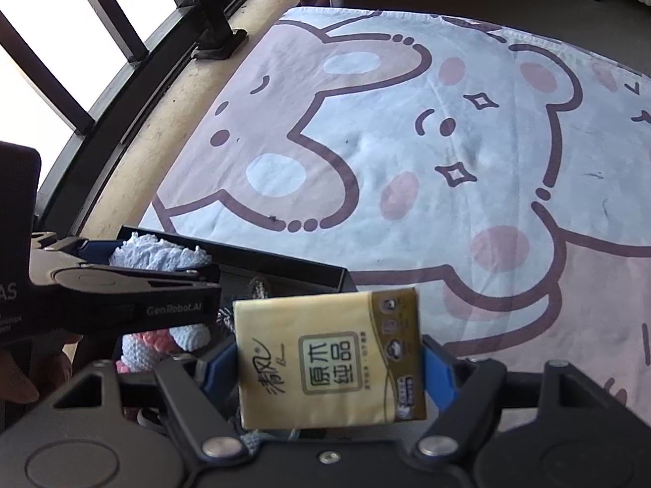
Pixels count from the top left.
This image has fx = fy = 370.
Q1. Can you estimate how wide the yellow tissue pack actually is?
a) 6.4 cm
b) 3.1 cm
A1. a) 6.4 cm

